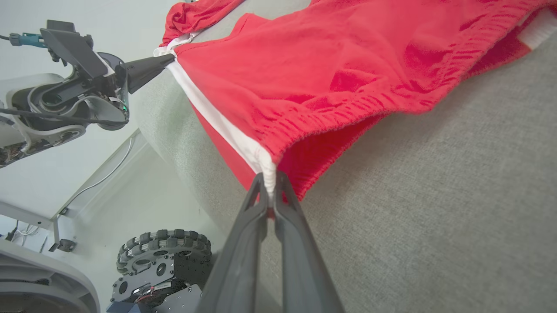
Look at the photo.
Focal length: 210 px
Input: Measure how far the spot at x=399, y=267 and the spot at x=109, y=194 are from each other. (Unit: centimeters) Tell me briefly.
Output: I get 137.4 centimeters.
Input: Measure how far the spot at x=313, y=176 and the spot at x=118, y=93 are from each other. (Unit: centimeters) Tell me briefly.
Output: I get 25.5 centimeters.
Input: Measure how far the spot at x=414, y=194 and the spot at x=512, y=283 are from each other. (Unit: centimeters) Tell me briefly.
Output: I get 5.6 centimeters.
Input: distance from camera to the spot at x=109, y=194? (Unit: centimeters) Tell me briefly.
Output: 109.7 centimeters.
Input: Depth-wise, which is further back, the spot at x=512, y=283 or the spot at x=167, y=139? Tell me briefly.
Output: It's the spot at x=167, y=139.
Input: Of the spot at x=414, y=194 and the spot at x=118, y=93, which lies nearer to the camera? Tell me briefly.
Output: Looks like the spot at x=414, y=194.
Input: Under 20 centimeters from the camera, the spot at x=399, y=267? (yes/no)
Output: Yes
